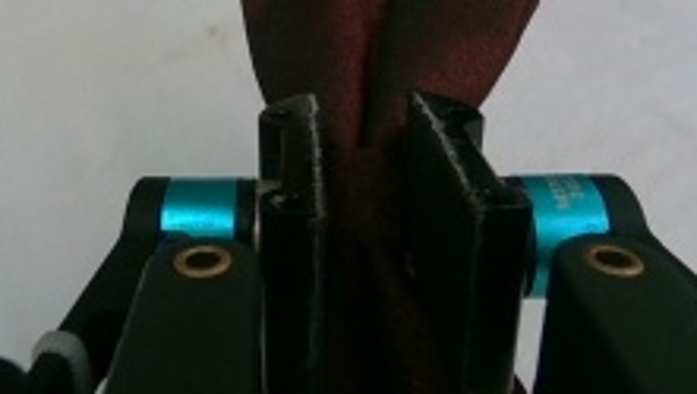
> Checking: how far is the cloth near (389, 39) from my camera right now? Tell me briefly.
From the lens, the cloth near (389, 39) is about 5.1 inches away.
> Check if point (644, 266) is closer to camera than point (329, 77).
Yes
> Tell me the distance from the viewpoint to point (525, 42). Tell me briefly.
From the lens, point (525, 42) is about 10.0 inches away.
